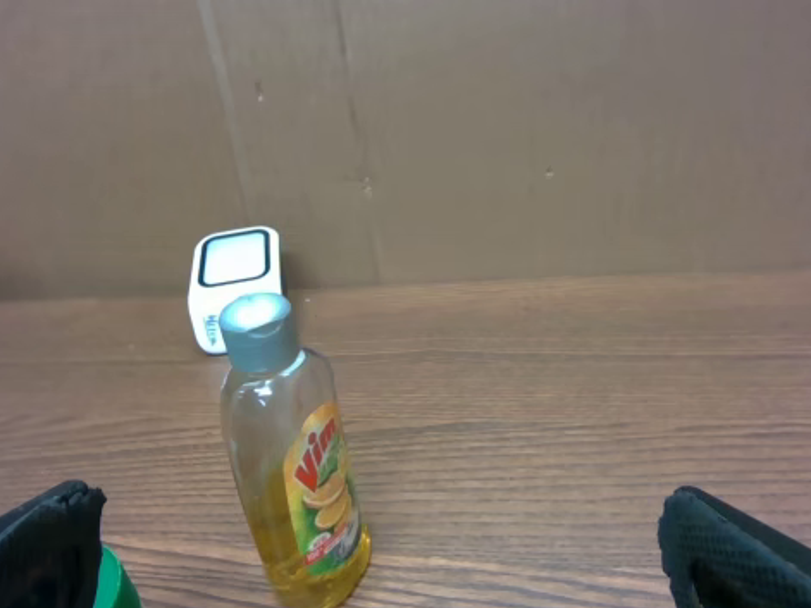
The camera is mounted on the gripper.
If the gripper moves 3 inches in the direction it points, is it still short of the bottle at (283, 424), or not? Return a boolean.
True

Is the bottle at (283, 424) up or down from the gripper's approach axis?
Down.

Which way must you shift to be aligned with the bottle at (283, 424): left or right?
Left.

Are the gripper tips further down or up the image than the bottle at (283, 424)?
Down.

